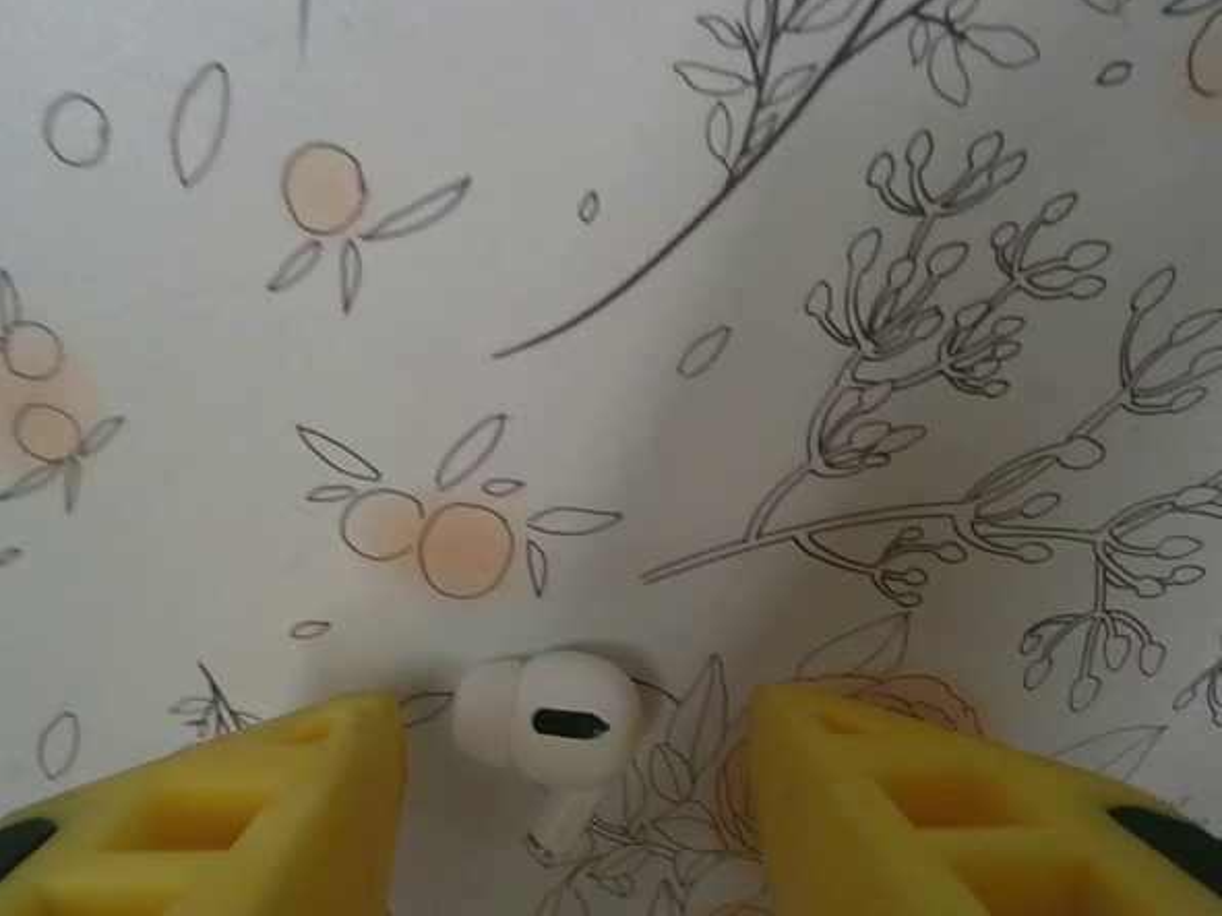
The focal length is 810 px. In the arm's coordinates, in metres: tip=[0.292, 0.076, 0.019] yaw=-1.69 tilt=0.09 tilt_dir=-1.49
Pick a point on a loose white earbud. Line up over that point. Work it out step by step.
Loose white earbud: at (538, 718)
Where the gripper would land: (576, 726)
Gap right in the picture ≈ -0.004 m
Gap up in the picture ≈ 0.003 m
Picture right, in the arm's axes = (cos(yaw), sin(yaw)) = (cos(-1.69), sin(-1.69)) = (-0.119, -0.993)
Picture up, in the arm's axes = (-sin(yaw), cos(yaw)) = (0.993, -0.119)
Move = gap right × picture right + gap up × picture up = -0.004 × (-0.119, -0.993) + 0.003 × (0.993, -0.119) = (0.003, 0.004) m
New position = tip + move = (0.292, 0.076) + (0.003, 0.004) = (0.295, 0.080) m
Length of the move = √(0.003² + 0.004²) = 0.005 m
Lined up to begin with (within 0.02 m)? 0.005 < 0.02, so yes
